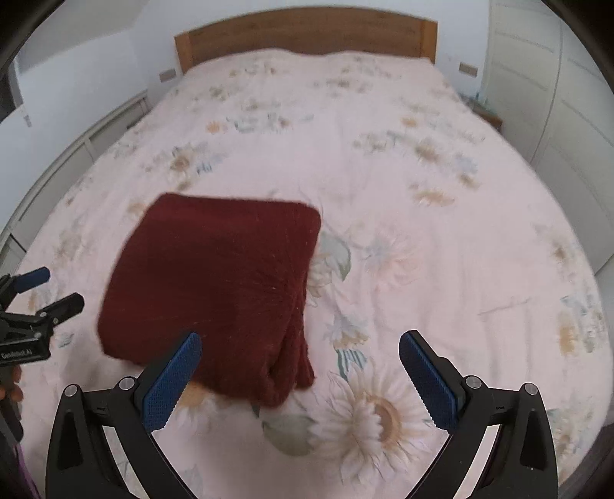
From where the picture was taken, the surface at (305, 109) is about 0.598 metres away.
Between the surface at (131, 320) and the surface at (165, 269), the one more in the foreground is the surface at (131, 320).
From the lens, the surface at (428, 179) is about 0.373 metres away.
